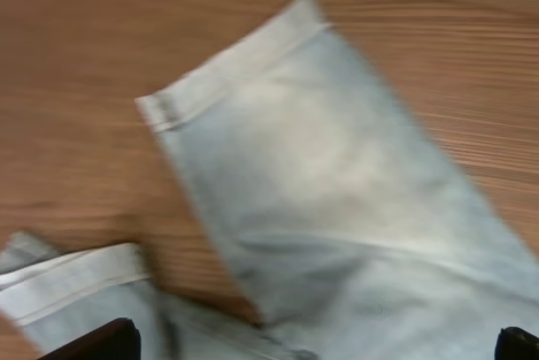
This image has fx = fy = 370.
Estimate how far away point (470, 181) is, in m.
0.37
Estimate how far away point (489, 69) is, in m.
0.38
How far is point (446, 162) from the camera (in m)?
0.37
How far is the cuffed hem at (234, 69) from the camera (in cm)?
34.9
